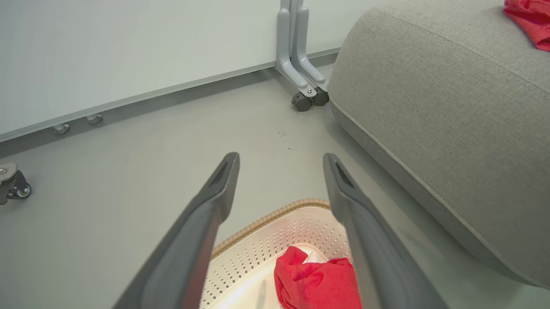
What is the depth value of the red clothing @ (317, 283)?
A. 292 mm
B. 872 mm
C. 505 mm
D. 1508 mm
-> A
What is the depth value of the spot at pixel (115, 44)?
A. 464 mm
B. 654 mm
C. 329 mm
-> A
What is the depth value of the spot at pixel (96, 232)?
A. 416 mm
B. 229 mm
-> A
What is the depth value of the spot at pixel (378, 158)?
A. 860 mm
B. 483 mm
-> B
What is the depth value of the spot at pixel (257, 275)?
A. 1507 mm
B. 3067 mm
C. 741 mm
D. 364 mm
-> D
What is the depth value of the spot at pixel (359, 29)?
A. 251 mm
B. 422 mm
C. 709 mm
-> B
